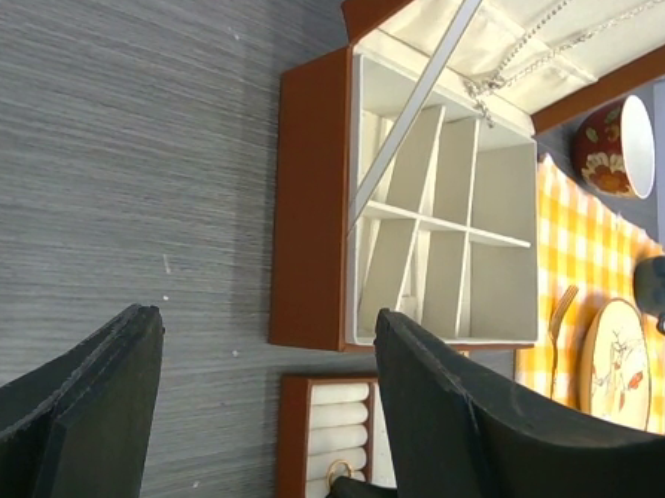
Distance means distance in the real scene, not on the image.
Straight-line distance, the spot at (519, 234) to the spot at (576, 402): 273 mm.
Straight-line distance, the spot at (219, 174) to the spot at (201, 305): 75 mm.
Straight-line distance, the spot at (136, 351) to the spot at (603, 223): 743 mm.
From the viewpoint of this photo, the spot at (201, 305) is 316 mm away.
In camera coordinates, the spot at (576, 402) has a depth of 661 mm.
